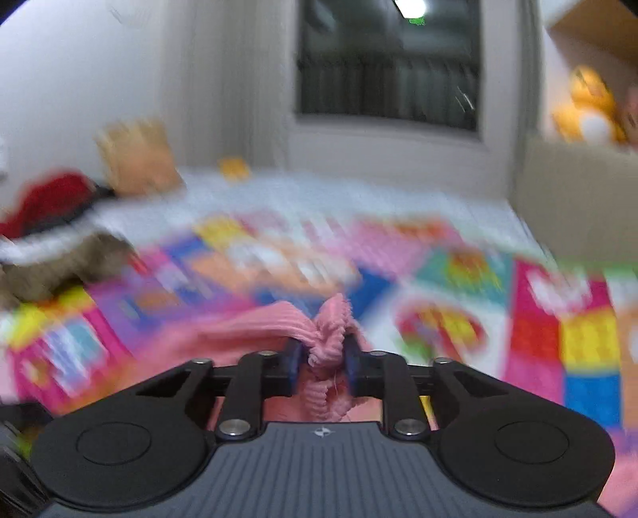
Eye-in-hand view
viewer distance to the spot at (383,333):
37 cm
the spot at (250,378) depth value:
8 cm
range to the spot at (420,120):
179 cm
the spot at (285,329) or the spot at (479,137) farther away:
The spot at (479,137)
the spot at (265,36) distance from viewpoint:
164 cm
